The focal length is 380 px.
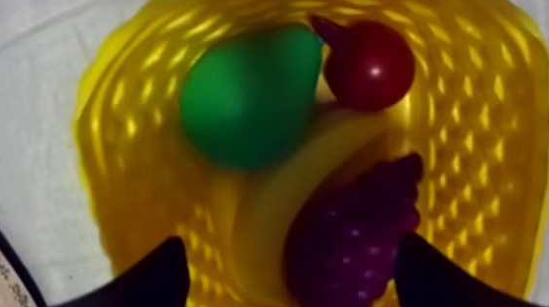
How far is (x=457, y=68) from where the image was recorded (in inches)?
6.85

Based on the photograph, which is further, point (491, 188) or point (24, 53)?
point (24, 53)

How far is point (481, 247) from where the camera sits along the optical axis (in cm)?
18.1

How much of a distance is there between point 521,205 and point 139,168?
172mm

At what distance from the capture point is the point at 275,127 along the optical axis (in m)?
0.173

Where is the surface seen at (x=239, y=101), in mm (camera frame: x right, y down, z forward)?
(-15, -22, 164)

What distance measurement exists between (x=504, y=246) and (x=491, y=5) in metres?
0.119

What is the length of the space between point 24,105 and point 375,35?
0.229m

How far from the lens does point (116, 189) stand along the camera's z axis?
0.140m

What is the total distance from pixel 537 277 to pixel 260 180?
255 millimetres

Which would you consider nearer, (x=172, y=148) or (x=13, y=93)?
(x=172, y=148)

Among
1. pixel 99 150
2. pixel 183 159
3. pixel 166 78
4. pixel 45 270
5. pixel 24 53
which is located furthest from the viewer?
pixel 45 270

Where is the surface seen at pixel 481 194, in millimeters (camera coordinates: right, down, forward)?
(108, 21, 177)

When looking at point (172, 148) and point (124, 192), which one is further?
point (172, 148)

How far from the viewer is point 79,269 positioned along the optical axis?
0.839 feet

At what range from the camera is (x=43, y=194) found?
9.45 inches

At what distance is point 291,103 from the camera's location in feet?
0.563

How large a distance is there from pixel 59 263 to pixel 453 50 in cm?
30.3

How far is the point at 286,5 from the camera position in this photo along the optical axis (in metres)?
0.164

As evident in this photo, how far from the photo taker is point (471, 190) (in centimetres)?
18.5

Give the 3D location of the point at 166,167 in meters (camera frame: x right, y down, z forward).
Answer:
(-0.051, 0.006, 0.176)

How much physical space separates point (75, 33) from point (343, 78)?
16.8cm

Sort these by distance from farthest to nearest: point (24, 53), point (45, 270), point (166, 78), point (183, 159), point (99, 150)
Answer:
point (45, 270)
point (24, 53)
point (183, 159)
point (166, 78)
point (99, 150)
